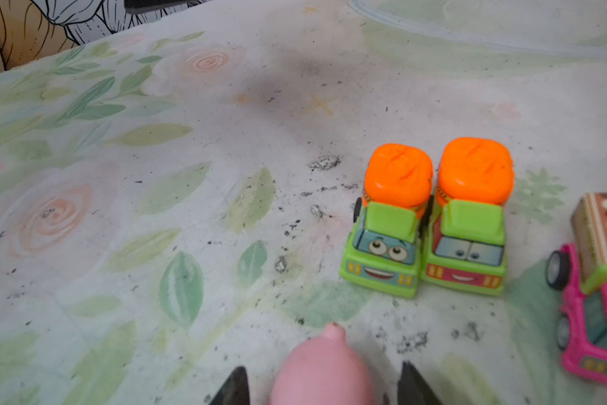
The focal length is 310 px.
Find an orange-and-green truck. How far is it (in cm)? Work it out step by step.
Position in the image: (463, 242)
Edges: (459, 289), (480, 138)
Span in the image = sqrt((480 - 459)^2 + (289 - 138)^2) = 152 px
True span: about 5.4 cm
Depth = focal length * true span / span in the image = 310 * 5.4 / 152 = 11.0 cm
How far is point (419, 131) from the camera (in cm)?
18.7
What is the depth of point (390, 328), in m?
0.116
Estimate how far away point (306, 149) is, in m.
0.190
